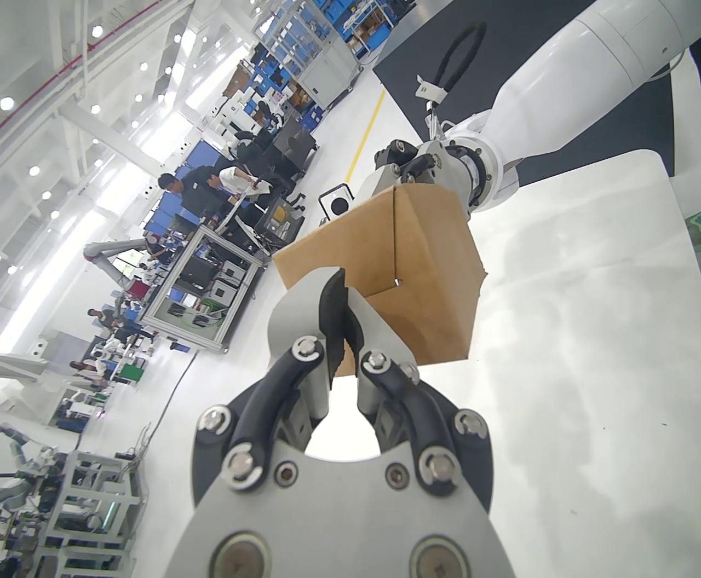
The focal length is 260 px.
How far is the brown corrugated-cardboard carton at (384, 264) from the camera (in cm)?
13.3
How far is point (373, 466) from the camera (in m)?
0.065
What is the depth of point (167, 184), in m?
2.824
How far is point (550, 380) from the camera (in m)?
0.323
